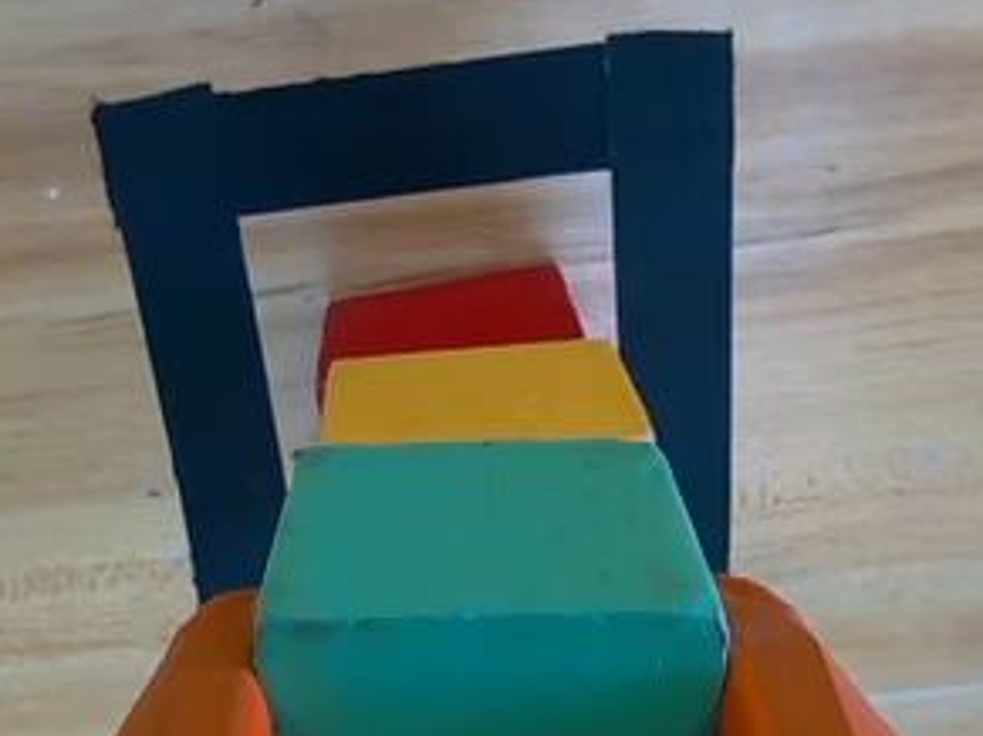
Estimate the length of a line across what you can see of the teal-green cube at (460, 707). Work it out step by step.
Actual size ≈ 3.9 cm
Endpoints: (271, 707), (717, 707)
Size in pixels = 717 - 271 = 446 px
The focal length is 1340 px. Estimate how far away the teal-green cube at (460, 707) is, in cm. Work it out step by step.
Distance from the camera = focal length * actual size / size in pixels = 1340 * 3.9 / 446 = 11.7 cm
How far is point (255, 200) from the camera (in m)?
0.22
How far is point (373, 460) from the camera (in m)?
0.14
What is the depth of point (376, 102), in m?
0.21
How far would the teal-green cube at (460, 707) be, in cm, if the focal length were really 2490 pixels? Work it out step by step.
Distance from the camera = focal length * actual size / size in pixels = 2490 * 3.9 / 446 = 21.8 cm
